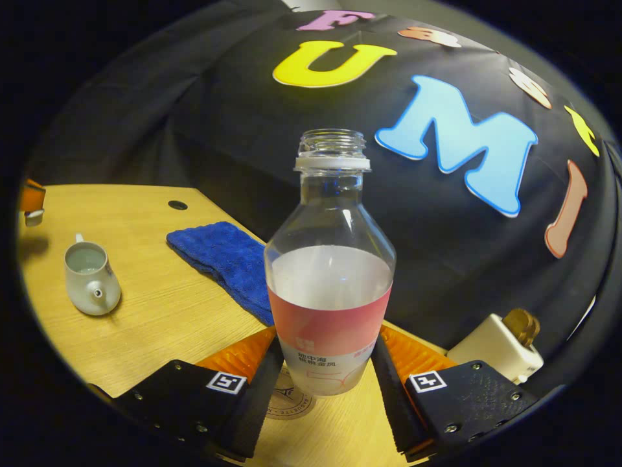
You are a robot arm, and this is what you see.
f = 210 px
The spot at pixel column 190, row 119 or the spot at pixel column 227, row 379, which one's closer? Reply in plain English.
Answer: The spot at pixel column 227, row 379 is closer to the camera.
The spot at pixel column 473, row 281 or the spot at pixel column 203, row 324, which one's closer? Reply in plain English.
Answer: The spot at pixel column 203, row 324 is closer to the camera.
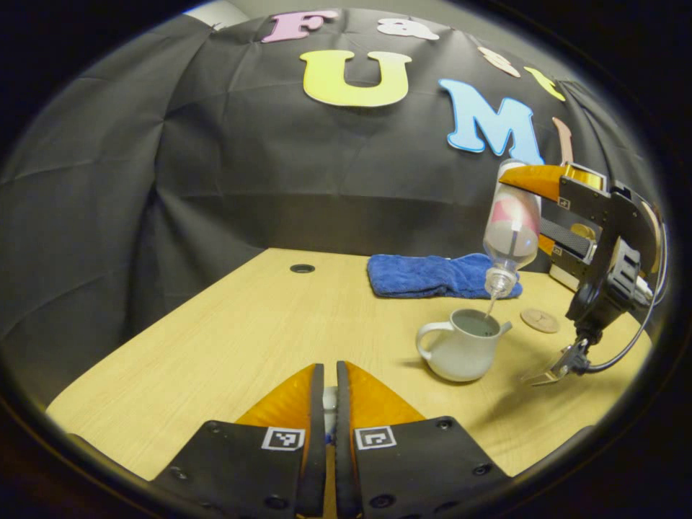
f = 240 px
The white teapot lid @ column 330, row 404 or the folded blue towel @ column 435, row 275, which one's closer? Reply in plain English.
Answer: The white teapot lid is closer to the camera.
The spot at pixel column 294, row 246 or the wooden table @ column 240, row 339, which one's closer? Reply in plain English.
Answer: The wooden table @ column 240, row 339 is closer to the camera.
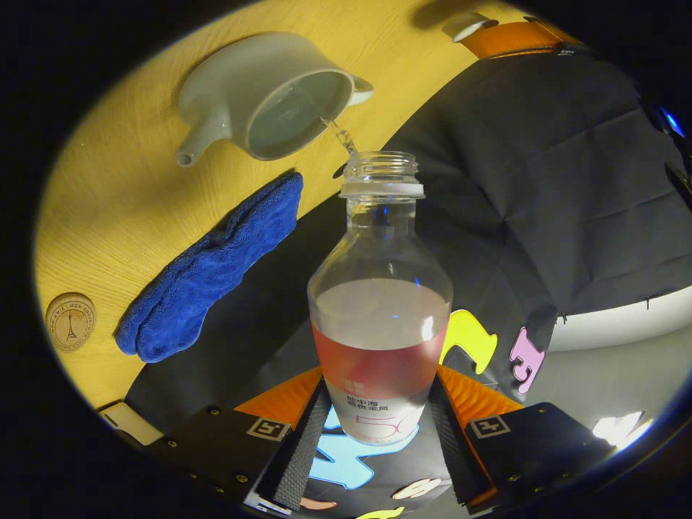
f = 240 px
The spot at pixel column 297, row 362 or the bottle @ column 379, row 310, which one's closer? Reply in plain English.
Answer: The bottle @ column 379, row 310 is closer to the camera.
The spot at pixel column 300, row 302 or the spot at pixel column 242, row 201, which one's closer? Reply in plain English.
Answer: The spot at pixel column 242, row 201 is closer to the camera.
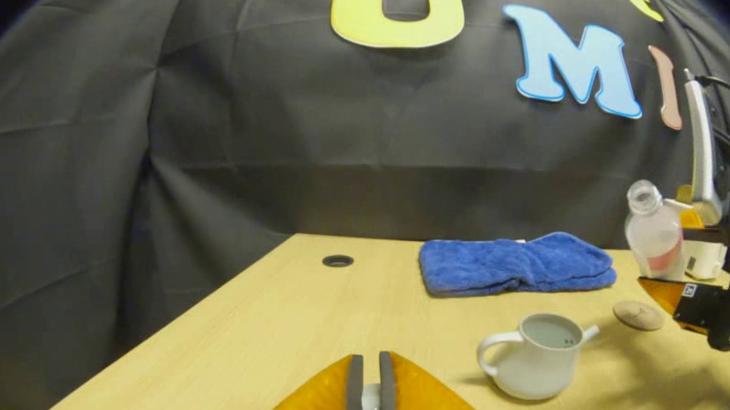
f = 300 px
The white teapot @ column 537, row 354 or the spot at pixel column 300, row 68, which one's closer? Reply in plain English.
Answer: The white teapot @ column 537, row 354 is closer to the camera.
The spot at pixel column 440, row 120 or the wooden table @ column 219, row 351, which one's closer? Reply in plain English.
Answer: The wooden table @ column 219, row 351 is closer to the camera.
